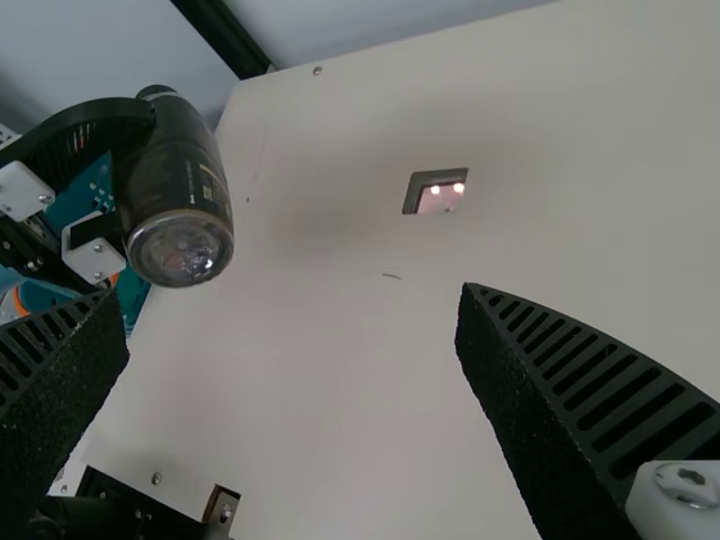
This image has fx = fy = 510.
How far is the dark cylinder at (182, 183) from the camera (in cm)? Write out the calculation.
Actual span ≈ 6.5 cm
Opposite edges: (116, 197), (223, 175)
Span in pixels = √((223 − 116)² + (197 − 175)²) = 109 px
Distance = focal length × actual span ÷ span in pixels = 510 × 6.5 ÷ 109 = 30.4 cm
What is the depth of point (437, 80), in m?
0.565
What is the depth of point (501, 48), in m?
0.533
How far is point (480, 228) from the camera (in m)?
0.465
